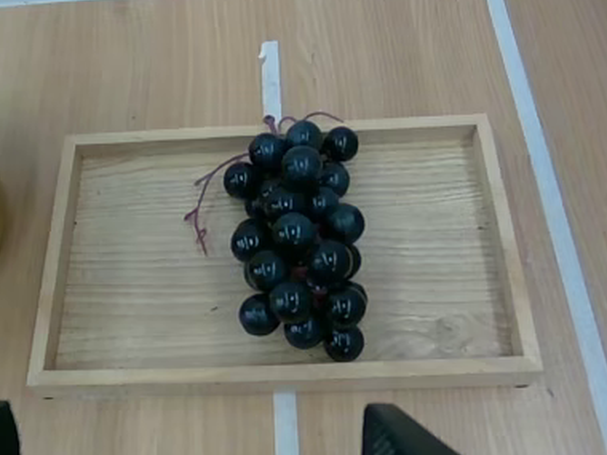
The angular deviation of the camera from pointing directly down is 29°.
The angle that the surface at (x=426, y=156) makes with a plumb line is 89°.
